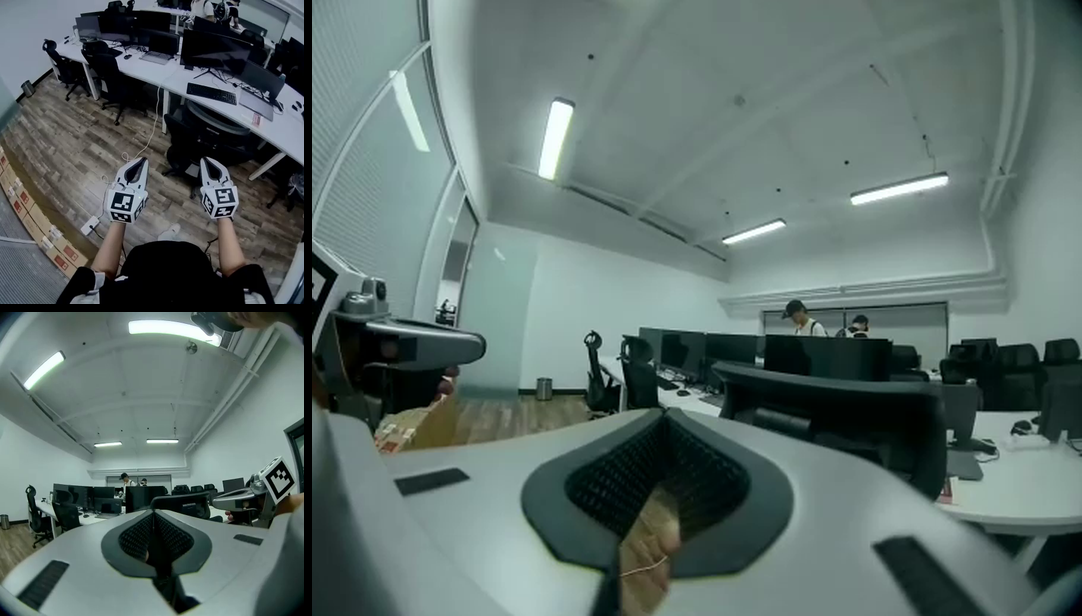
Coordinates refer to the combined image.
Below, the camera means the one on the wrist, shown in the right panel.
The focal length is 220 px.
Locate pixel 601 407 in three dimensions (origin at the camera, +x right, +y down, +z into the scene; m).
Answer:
(-0.955, 1.027, 2.035)

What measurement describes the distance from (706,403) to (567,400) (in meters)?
2.553

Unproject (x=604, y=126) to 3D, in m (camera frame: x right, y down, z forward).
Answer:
(-1.129, -2.335, 2.191)

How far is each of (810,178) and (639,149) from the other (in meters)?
2.510

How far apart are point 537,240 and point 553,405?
252.8cm

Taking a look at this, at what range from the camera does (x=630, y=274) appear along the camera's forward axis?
13.175 ft

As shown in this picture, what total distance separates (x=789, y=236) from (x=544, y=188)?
15.826 feet

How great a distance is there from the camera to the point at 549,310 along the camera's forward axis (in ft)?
9.780

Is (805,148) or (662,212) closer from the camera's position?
(805,148)

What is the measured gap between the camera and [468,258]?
6.829ft

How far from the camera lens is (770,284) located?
4.814 meters

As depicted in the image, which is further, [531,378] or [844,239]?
[844,239]

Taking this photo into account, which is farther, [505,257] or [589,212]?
[589,212]

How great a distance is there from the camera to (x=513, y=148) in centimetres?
221.2

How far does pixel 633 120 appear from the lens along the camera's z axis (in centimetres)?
214.9

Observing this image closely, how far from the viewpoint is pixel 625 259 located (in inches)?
155.78

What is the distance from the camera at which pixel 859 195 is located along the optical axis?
2226 millimetres
